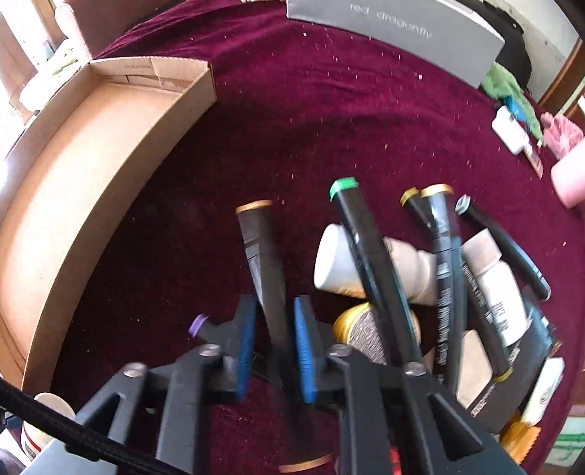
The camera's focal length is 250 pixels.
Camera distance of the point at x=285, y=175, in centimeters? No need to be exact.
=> 16 centimeters
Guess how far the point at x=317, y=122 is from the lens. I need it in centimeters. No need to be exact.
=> 17 centimeters
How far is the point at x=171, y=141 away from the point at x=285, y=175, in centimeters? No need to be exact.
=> 9 centimeters
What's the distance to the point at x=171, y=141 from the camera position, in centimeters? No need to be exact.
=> 15 centimeters
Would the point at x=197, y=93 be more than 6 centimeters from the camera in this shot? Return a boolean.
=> true
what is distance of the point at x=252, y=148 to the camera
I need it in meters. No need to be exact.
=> 0.16 meters
